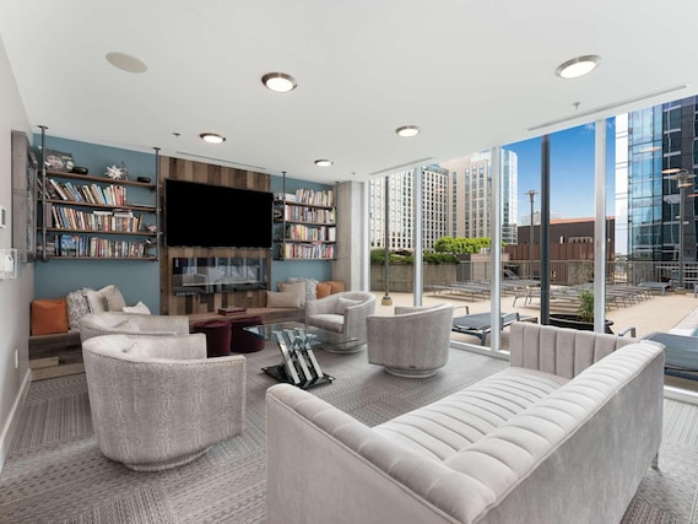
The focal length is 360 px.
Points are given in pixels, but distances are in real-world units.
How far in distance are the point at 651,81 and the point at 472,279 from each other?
310cm

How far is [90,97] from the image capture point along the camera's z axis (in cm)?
323

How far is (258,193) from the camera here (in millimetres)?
5942

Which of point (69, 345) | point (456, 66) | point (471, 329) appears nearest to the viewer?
point (456, 66)

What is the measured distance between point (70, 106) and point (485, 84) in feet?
12.5

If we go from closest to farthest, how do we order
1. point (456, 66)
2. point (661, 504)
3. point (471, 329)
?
point (661, 504) < point (456, 66) < point (471, 329)

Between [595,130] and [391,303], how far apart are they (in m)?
4.27

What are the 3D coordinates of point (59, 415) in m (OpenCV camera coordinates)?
(-2.31, 1.23, 2.85)

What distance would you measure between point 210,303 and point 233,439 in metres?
3.41

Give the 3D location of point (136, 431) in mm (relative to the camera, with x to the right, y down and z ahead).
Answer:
(-1203, 959, 2026)

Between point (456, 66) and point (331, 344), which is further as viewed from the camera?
point (331, 344)

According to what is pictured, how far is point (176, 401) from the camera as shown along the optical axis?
6.71ft

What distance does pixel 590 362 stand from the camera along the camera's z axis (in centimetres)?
243

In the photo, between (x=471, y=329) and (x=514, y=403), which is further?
(x=471, y=329)

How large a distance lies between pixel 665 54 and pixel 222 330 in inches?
187

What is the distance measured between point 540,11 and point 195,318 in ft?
16.2

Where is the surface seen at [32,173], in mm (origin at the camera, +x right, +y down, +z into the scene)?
(-3041, -848, 3419)

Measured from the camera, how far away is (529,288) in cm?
469

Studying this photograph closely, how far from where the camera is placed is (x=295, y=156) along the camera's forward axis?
16.9 ft

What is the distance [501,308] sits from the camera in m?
4.78

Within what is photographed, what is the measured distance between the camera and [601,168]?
12.6 feet

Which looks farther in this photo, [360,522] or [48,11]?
[48,11]

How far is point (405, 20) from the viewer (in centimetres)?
216
